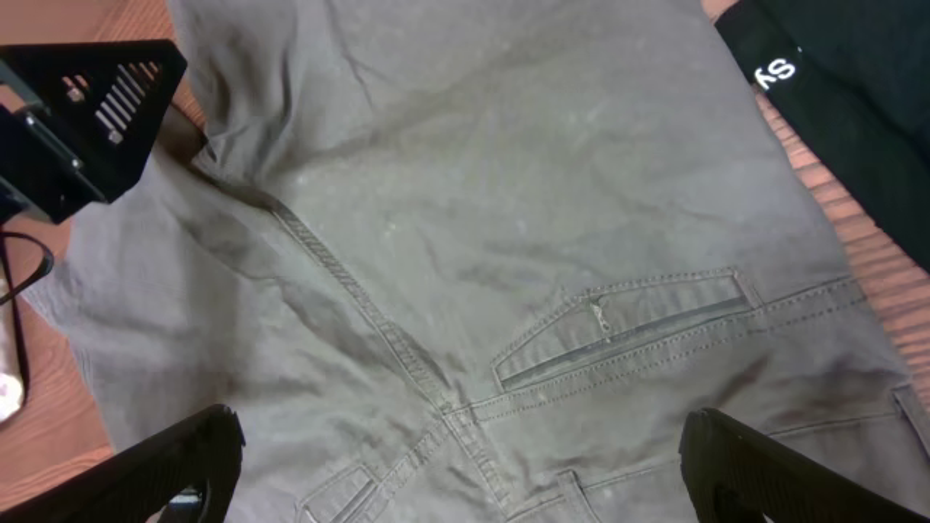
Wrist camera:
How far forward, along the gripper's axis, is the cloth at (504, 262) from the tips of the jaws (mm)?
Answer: 172mm
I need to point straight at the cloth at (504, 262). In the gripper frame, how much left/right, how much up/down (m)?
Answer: Right: 0.024m, then down: 0.042m
